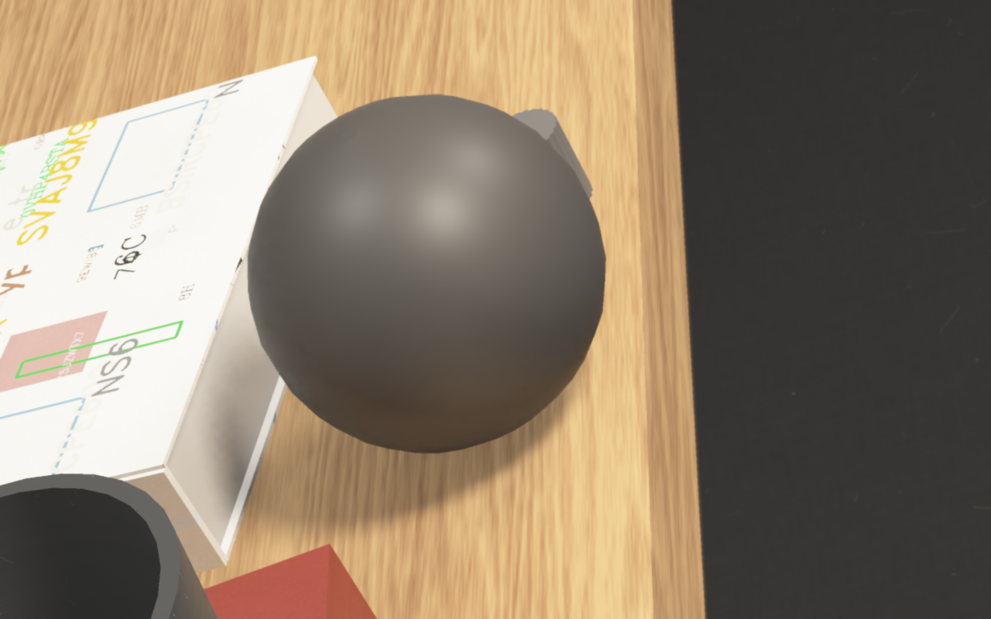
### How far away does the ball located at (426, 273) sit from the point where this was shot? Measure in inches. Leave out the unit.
21.3

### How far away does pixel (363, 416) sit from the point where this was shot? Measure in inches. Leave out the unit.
21.9

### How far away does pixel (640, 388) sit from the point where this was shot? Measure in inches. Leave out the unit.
22.7

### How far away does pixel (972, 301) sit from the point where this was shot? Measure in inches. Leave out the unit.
80.9

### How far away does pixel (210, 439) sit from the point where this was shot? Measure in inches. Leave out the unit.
23.5

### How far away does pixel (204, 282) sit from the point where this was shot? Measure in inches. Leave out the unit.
24.4

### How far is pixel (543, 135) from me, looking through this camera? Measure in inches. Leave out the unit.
24.6

